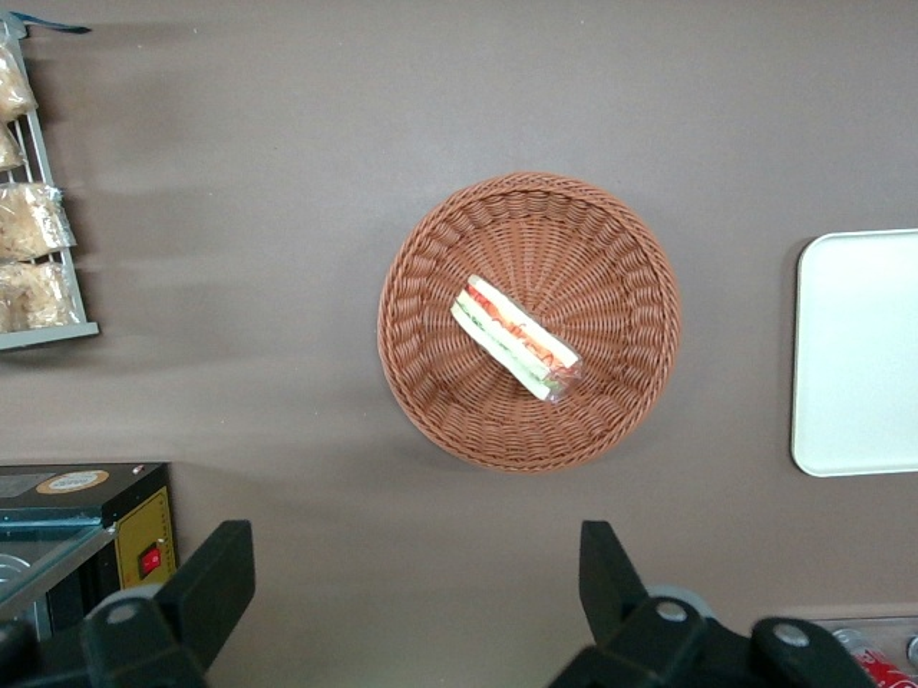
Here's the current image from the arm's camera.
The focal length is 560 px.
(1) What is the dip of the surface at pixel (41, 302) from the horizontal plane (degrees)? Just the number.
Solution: 17
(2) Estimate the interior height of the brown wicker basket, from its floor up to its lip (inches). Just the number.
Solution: 1.8
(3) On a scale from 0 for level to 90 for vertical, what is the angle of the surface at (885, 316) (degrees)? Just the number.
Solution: 0
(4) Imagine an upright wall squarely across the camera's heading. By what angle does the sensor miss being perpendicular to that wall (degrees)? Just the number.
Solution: 8
